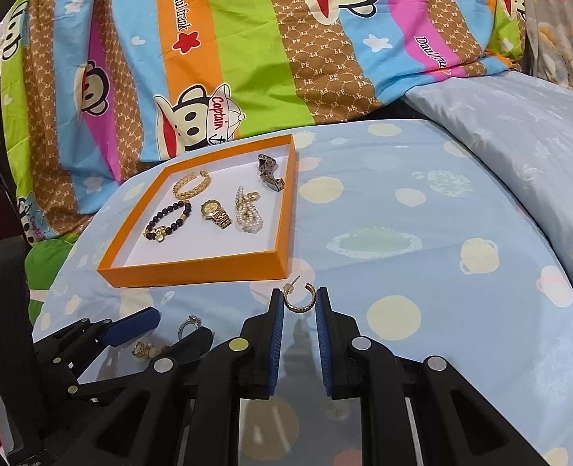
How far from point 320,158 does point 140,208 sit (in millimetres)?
246

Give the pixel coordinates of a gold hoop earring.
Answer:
(299,299)

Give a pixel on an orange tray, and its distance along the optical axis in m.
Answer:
(197, 271), 0.185 m

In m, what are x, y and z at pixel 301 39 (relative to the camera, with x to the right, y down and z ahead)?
(0.025, -0.419, 0.417)

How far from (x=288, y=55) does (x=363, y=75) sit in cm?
16.0

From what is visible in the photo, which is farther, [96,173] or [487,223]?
[96,173]

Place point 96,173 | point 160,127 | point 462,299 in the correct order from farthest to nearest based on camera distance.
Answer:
point 96,173
point 160,127
point 462,299

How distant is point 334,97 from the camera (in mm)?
415

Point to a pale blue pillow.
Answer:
[539,147]

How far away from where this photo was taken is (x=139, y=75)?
16.79 inches

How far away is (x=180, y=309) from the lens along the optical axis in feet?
0.611

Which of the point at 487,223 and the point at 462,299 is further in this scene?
the point at 487,223

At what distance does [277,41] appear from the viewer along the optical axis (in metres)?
0.416

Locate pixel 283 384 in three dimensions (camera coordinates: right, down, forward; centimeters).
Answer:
(-0.3, 9.0, 12.7)

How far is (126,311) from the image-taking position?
0.652 ft

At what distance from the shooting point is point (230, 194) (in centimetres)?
29.0

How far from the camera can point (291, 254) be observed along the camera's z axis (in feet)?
0.656

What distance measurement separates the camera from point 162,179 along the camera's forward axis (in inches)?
13.33

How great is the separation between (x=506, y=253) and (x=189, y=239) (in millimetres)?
300

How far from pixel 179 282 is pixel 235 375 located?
0.520ft
